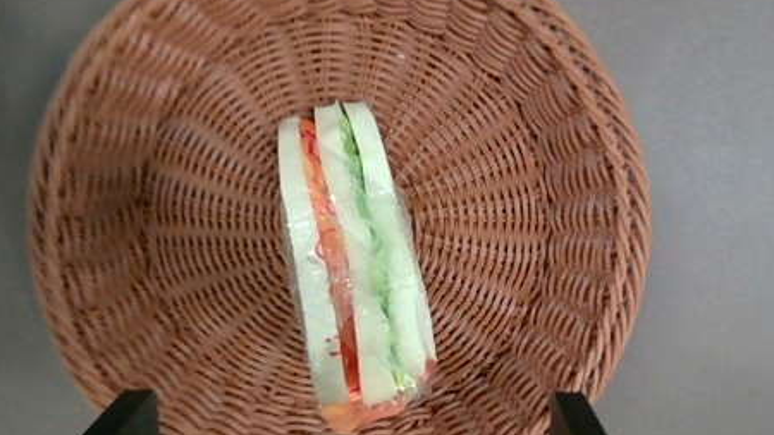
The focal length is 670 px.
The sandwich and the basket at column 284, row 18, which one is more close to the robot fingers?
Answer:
the sandwich
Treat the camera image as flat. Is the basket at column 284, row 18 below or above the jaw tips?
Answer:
above
